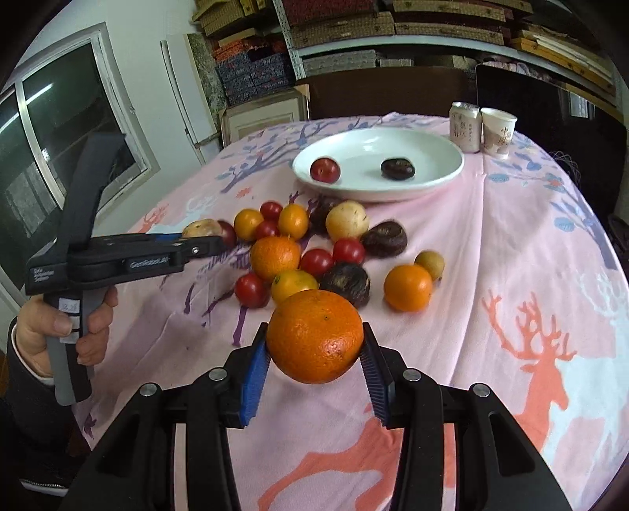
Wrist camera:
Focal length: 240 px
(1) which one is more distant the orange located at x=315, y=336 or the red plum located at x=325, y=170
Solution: The red plum
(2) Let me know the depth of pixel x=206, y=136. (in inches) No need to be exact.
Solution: ~52 in
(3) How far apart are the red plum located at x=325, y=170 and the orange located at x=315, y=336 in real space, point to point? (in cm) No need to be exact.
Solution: ~26 cm
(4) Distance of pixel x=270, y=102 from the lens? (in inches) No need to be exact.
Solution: ~44 in
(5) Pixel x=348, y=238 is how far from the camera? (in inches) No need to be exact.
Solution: ~9 in
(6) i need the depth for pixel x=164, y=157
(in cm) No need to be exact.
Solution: ~111 cm
